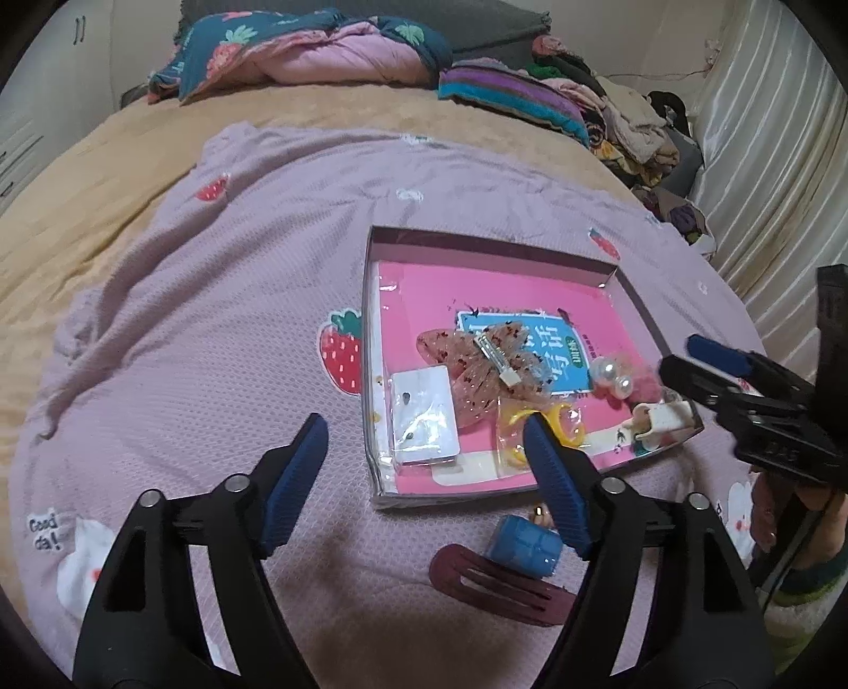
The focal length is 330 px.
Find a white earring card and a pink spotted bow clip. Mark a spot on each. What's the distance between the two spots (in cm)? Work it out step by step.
White earring card: at (424, 416), depth ≈ 20.5 cm
Pink spotted bow clip: at (477, 365), depth ≈ 22.2 cm
Offset across the image ≈ 4.8 cm
Depth offset = 22.2 − 20.5 = 1.7 cm
Distance = √(offset across the image² + depth offset²) = √(4.8² + 1.7²) = 5.1 cm
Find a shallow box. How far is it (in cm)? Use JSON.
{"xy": [492, 244], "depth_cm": 31.5}
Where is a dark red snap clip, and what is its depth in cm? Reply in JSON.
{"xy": [504, 593], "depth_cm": 15.2}
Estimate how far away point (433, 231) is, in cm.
29.5
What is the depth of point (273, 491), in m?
0.072
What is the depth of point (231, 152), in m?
0.365
